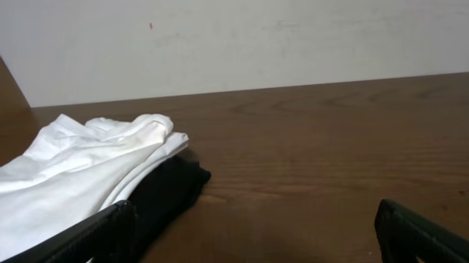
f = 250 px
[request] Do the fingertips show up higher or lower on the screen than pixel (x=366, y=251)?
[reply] Higher
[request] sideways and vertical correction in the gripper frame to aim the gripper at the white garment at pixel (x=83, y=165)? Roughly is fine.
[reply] Left: 18 cm, down: 9 cm
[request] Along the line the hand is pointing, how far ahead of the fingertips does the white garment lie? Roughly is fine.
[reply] About 15 cm
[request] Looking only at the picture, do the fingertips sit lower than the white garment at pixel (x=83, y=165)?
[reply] Yes
